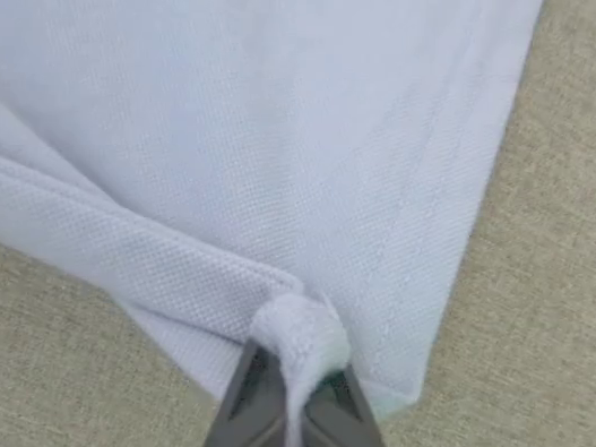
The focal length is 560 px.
Question: I want to know how far pixel column 37, row 398 is from the camera. I need it in meters. Digits only.
Answer: 0.138

Question: How far is pixel column 298, row 48 from me, looking through this camera in meters? Digits only.
Answer: 0.157

Question: How much distance separates the camera from pixel column 437, row 405 in meters? Digits only.
Answer: 0.150

